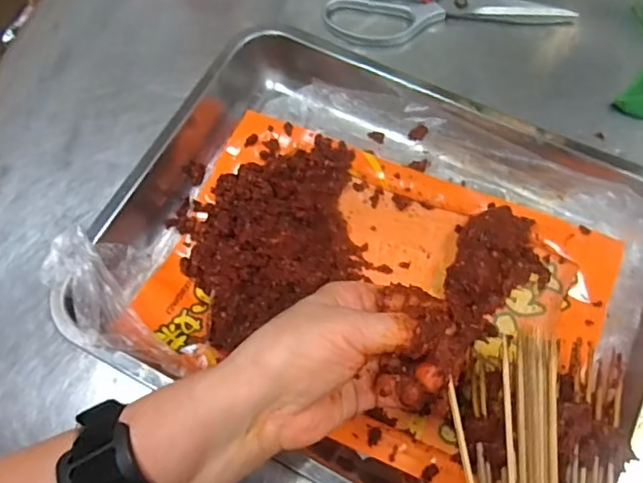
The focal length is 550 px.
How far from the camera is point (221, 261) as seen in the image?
0.41 m

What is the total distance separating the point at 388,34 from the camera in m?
0.50

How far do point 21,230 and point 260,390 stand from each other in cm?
30.7

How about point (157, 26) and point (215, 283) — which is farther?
point (157, 26)

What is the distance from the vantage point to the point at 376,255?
423mm

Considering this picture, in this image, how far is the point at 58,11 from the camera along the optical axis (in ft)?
1.82

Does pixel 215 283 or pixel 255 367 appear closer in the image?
pixel 255 367

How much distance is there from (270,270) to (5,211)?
23.9cm

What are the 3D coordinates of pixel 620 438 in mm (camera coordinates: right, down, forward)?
(169, 111, 299)

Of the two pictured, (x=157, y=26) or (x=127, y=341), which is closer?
(x=127, y=341)

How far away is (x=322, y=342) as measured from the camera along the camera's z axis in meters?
0.26

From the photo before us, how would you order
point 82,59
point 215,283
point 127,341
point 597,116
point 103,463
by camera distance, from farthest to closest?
1. point 82,59
2. point 597,116
3. point 215,283
4. point 127,341
5. point 103,463

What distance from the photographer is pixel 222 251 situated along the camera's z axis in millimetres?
413

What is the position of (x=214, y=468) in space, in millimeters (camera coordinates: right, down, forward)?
(-50, 108, 268)

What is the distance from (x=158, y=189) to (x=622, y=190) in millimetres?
359

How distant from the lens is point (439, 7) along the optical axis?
1.624 feet

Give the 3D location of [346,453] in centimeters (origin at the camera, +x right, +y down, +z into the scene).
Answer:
(1.8, 14.5, 37.7)

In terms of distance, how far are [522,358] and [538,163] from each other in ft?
0.60

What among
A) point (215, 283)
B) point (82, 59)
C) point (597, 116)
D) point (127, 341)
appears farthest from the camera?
point (82, 59)

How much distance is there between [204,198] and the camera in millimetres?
446

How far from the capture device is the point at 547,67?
47.0 centimetres

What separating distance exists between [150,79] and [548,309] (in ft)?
1.30

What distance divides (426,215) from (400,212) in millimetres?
21
